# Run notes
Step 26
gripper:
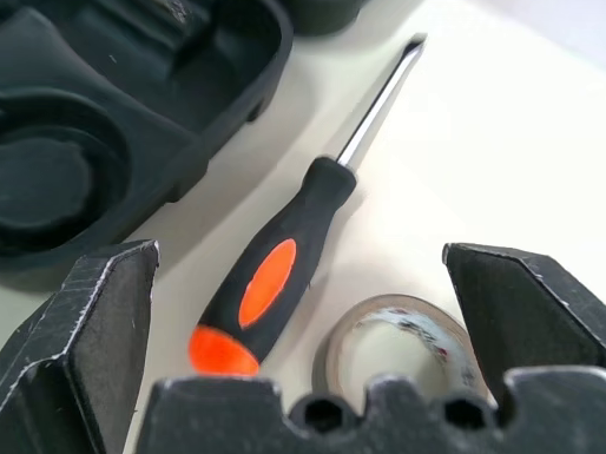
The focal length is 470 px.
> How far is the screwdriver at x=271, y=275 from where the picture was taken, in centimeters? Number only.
14.8
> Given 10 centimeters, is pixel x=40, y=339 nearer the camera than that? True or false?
true
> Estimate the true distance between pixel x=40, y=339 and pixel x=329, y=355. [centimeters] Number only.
10.1
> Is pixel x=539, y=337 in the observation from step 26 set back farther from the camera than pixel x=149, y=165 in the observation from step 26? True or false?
false
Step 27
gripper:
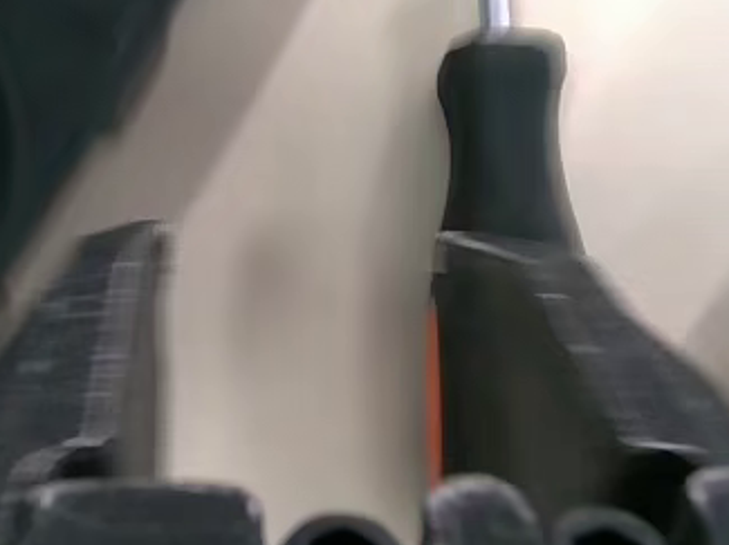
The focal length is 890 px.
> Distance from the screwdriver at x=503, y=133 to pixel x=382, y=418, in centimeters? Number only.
4.7
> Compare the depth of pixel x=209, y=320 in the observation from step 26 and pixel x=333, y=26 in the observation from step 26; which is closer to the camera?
pixel x=209, y=320 in the observation from step 26
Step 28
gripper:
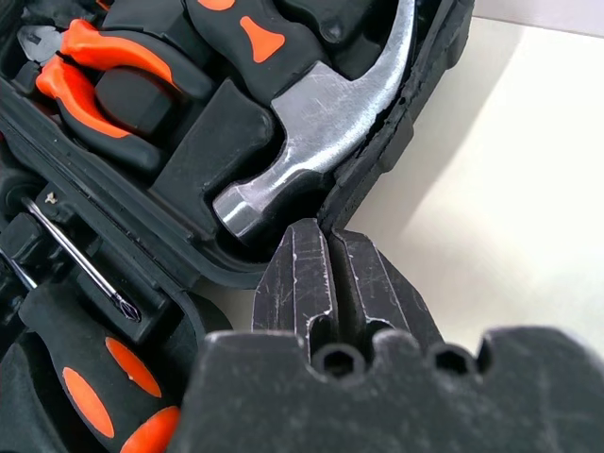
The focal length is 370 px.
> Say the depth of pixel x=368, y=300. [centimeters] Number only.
6.6
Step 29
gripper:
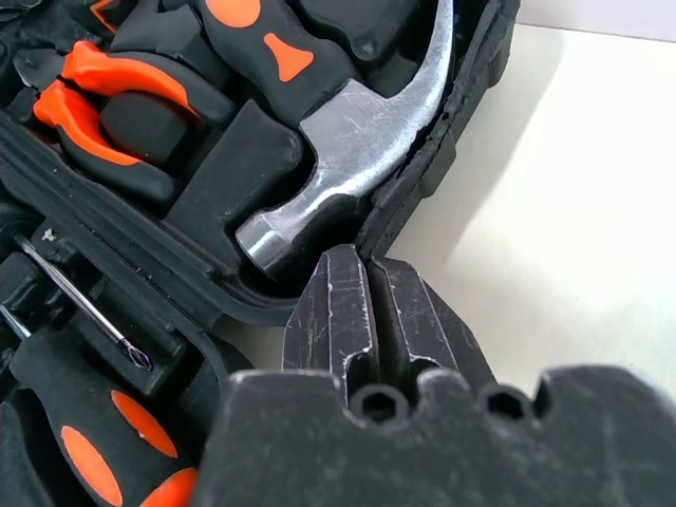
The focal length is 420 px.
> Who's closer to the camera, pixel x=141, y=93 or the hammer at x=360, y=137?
hammer at x=360, y=137
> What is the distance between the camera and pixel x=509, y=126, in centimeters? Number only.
14.0
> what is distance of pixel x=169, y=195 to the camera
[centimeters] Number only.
13.7
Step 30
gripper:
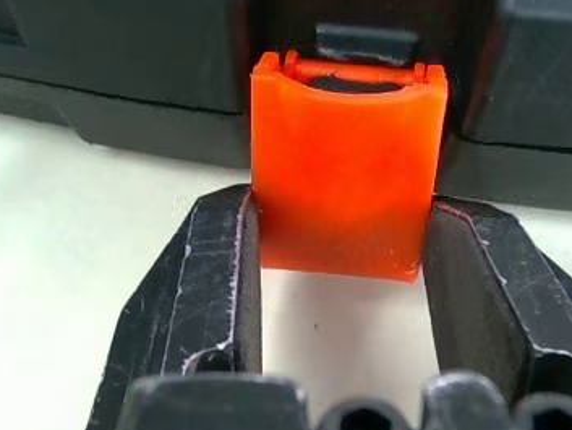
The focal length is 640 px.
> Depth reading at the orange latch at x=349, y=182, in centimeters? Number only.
9.4
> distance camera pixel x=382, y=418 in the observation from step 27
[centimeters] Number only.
13.7
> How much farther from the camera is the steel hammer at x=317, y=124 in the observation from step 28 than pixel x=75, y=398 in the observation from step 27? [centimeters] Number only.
4.7
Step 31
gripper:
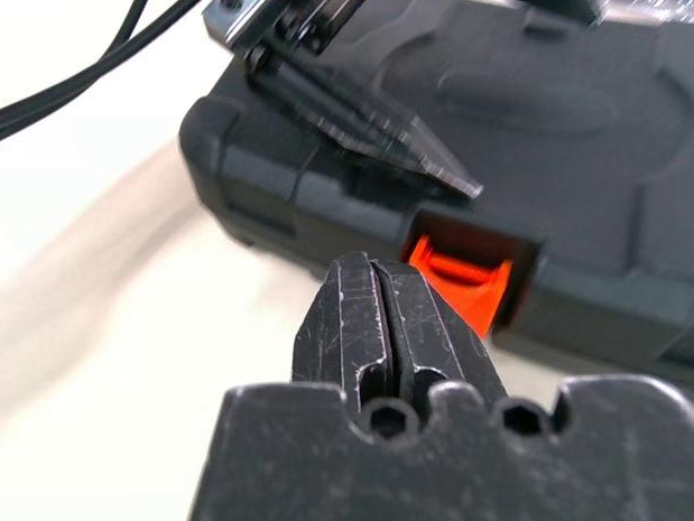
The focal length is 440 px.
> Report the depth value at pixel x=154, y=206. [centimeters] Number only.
22.3
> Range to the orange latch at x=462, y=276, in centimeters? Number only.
13.6
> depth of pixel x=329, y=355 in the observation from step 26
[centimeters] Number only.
14.6
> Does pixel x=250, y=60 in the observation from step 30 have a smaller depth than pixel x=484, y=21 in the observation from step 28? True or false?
true
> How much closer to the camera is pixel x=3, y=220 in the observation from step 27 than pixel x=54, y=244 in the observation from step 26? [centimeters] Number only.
3.0
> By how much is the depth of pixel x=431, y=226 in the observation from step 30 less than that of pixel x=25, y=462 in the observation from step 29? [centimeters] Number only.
2.9
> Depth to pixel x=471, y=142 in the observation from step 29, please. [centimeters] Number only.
14.2
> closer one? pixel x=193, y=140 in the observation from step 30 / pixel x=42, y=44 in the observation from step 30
pixel x=42, y=44 in the observation from step 30
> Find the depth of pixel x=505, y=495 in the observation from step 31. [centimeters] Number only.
4.1
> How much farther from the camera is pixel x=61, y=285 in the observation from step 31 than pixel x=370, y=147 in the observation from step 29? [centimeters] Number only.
8.3
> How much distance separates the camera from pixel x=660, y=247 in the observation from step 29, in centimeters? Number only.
11.5
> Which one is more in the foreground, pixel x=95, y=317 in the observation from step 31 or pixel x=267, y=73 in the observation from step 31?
pixel x=267, y=73 in the observation from step 31
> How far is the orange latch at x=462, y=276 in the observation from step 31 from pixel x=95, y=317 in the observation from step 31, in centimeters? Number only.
15.7
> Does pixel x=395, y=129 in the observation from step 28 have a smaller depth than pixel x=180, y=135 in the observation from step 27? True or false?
true
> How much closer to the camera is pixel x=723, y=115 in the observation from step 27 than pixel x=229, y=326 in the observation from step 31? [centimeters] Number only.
3.0
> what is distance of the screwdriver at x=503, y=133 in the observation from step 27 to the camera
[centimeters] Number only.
13.9
